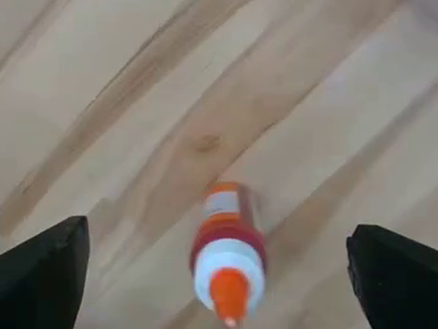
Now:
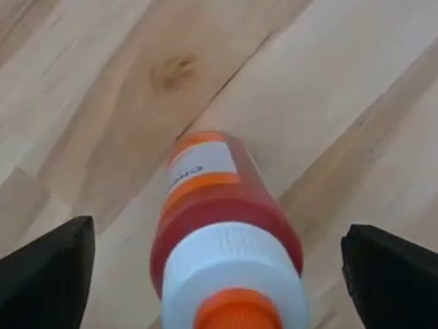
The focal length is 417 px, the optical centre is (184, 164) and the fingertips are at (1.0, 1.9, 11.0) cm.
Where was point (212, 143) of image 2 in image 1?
[228, 192]
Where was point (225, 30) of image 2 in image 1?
[240, 121]
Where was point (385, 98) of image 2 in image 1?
[345, 168]
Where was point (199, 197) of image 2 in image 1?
[215, 226]
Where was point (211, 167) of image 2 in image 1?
[225, 209]
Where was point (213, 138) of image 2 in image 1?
[230, 188]
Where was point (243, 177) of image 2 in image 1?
[243, 217]
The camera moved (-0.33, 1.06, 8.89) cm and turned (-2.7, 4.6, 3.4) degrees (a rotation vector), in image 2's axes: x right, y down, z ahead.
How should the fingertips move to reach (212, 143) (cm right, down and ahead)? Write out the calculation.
In image 1: (228, 192)
Lens distortion: small
Without the rotation = (228, 192) rotated by (2.7, -4.6, -3.4) degrees = (195, 171)
Shift in y = 171 - 143 = 28 px
Pixels from centre = 171 - 164 = 7 px
Depth = (focal length · move down - pixels from centre · move ahead) / shift = (417 · 1.06 - 7 · 8.89) / 28 = (442.02 - 62.23) / 28 = 379.79 / 28 = 13.6 cm
Right of the camera = (x - centre x) · depth / focal length = (212 - 184) · 13.6 / 417 = 0.9 cm
Down from the camera = (y - centre y) · depth / focal length = (143 - 164) · 13.6 / 417 = -0.7 cm
Offset = (right, down, depth) - fingertips = (0.9, -0.7, 13.6) - (1.0, 1.9, 11.0) = (-0.1, -2.6, 2.6) cm
Is that point where the fingertips would close? no
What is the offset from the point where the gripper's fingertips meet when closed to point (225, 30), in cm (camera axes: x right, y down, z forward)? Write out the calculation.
In image 1: (240, 121)
Lens distortion: small
Without the rotation = (240, 121) rotated by (2.7, -4.6, -3.4) degrees = (203, 99)
Shift in y = 99 - 30 = 69 px
Pixels from centre = 99 - 164 = -65 px
Depth = (focal length · move down - pixels from centre · move ahead) / shift = (417 · 1.06 - (-65) · 8.89) / 69 = (442.02 - (-577.85)) / 69 = 1019.87 / 69 = 14.8 cm
Right of the camera = (x - centre x) · depth / focal length = (225 - 184) · 14.8 / 417 = 1.5 cm
Down from the camera = (y - centre y) · depth / focal length = (30 - 164) · 14.8 / 417 = -4.8 cm
Offset = (right, down, depth) - fingertips = (1.5, -4.8, 14.8) - (1.0, 1.9, 11.0) = (0.5, -6.7, 3.8) cm
Is that point where the fingertips would close? no
